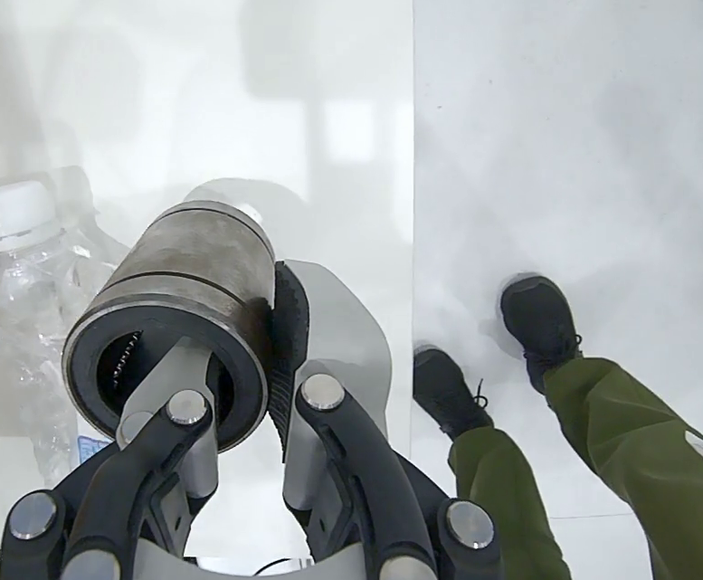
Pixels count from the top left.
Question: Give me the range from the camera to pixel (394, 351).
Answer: It's 20.9 cm away.

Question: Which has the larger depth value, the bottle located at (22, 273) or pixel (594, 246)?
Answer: Probably pixel (594, 246).

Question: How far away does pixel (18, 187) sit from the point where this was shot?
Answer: About 14.2 cm.

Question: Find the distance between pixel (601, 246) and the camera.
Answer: Its depth is about 85.2 cm.

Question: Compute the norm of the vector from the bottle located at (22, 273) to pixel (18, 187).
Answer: 3.4 cm or so.

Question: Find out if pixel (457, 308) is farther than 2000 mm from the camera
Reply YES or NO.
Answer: NO

